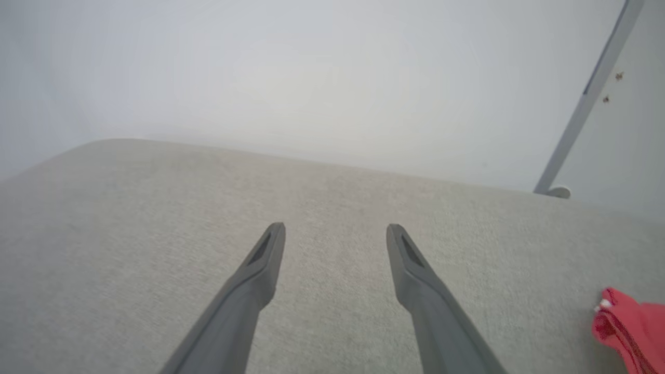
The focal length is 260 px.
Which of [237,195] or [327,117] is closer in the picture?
[237,195]

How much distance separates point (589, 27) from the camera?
331 millimetres

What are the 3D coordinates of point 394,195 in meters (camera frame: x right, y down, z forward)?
(0.077, -0.014, 0.322)

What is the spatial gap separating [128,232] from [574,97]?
25.27 inches

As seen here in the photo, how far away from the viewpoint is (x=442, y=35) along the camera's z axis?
391 mm

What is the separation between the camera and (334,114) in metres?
0.52

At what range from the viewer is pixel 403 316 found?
19.3 cm

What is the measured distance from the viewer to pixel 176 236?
272 millimetres

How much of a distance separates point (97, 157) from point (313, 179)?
0.43 meters

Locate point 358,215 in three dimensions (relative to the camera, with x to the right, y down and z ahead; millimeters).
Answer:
(28, 10, 287)

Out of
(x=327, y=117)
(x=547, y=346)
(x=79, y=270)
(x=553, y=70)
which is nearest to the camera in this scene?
(x=547, y=346)

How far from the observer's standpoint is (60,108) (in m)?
0.78

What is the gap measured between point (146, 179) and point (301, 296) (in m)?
0.32

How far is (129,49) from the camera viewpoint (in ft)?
1.90

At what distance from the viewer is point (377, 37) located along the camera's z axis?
1.378 ft

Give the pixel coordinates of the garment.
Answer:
(634,329)

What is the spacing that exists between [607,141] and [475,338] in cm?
60.7

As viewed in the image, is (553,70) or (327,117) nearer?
(553,70)
